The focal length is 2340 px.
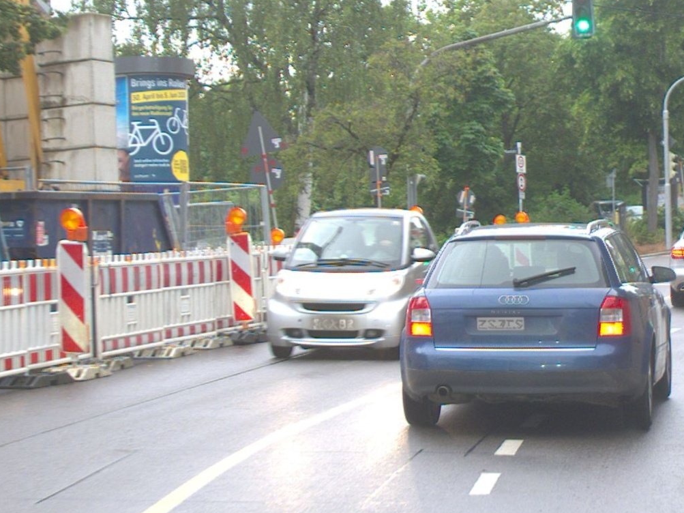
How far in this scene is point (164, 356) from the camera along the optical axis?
24.6 meters

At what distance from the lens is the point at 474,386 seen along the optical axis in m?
15.1

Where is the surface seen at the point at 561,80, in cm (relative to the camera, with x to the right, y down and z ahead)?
(742, -591, 7882)

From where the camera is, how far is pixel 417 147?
47.2 m

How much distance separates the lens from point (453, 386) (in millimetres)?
15125

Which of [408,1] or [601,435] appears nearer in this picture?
[601,435]

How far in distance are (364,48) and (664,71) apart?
24950 millimetres

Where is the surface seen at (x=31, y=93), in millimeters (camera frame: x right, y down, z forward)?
(-4402, -2300, 33218)

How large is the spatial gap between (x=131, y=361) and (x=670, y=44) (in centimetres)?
5742

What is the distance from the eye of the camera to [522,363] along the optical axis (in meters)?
15.0

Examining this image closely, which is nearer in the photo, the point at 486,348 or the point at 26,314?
the point at 486,348

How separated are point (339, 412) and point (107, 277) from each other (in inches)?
190

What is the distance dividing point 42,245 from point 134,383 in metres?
1.46

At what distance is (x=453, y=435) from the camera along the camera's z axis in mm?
15725

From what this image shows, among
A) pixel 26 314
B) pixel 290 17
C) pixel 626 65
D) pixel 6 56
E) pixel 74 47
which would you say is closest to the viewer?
pixel 26 314

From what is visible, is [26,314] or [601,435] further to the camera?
[26,314]

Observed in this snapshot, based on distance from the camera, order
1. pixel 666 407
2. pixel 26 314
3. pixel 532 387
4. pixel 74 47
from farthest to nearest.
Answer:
1. pixel 74 47
2. pixel 26 314
3. pixel 666 407
4. pixel 532 387

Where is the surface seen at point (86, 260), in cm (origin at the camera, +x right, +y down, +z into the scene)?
(-235, 3, 2149)

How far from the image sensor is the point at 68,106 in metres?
32.0

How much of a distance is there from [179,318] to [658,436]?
32.4 ft

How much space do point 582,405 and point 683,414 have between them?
261 centimetres

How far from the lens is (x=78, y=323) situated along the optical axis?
70.4 ft

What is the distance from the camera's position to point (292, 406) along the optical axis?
18084mm
